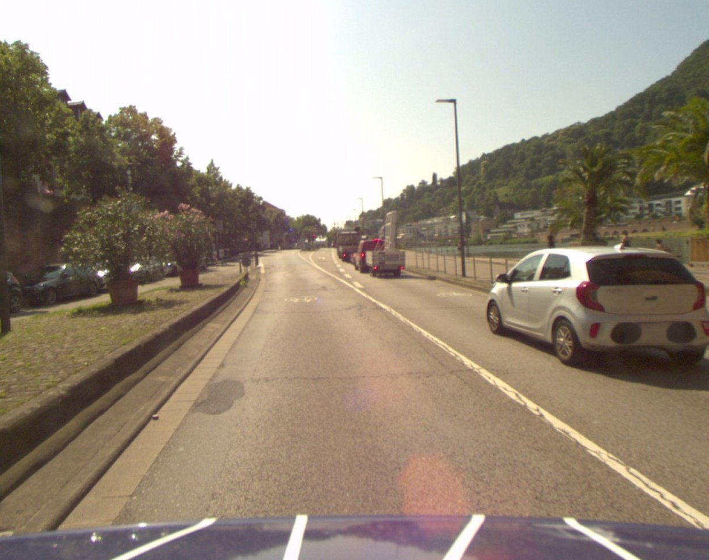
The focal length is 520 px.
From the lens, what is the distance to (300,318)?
1267cm

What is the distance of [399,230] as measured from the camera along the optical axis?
25.4 m

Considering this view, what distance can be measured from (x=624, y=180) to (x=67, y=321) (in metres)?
25.4

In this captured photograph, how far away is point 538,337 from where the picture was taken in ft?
23.9

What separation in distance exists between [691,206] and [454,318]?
1503 centimetres

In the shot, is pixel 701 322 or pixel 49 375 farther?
pixel 701 322

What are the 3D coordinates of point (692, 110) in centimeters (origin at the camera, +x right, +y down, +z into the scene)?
(981, -499, 1621)

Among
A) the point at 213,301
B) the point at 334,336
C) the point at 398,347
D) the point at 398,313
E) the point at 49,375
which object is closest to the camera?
the point at 49,375

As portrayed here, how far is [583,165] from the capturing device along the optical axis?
2589 centimetres

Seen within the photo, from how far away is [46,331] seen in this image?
9310 millimetres

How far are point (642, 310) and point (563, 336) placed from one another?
938 millimetres

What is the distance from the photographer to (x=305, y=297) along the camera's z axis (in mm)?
17516

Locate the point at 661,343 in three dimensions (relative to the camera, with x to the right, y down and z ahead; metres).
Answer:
(3.21, 0.67, 5.96)

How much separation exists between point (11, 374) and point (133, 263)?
645 cm

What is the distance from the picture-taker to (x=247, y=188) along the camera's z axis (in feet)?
241

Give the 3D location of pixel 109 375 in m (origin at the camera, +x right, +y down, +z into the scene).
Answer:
(-2.65, 1.02, 5.42)

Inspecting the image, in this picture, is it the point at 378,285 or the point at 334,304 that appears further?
the point at 378,285

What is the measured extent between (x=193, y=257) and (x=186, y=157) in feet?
95.8

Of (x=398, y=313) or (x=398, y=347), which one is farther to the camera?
(x=398, y=313)

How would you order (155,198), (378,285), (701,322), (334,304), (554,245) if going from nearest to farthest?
(701,322) → (334,304) → (378,285) → (554,245) → (155,198)

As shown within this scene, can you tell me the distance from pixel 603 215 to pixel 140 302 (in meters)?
26.5

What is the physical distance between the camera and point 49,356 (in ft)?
21.5

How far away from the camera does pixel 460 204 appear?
21550mm
